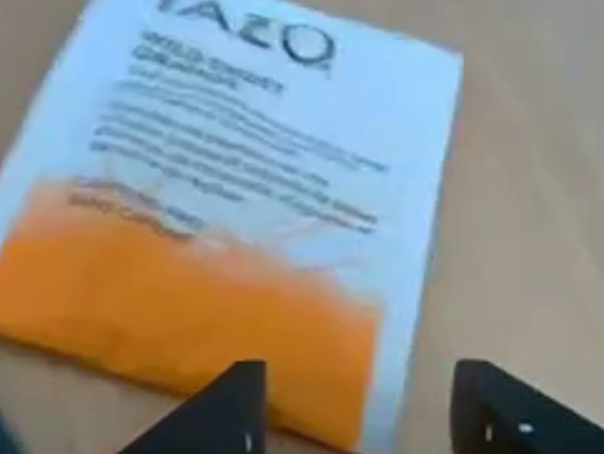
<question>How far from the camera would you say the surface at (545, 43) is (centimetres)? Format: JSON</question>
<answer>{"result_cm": 17}</answer>
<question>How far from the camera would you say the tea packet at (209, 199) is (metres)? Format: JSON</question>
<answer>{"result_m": 0.13}</answer>
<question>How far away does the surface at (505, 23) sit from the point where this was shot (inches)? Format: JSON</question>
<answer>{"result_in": 7}</answer>
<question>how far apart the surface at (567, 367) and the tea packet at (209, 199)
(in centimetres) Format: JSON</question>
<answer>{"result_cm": 6}</answer>
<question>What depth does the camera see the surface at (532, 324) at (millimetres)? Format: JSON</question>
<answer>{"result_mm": 134}</answer>
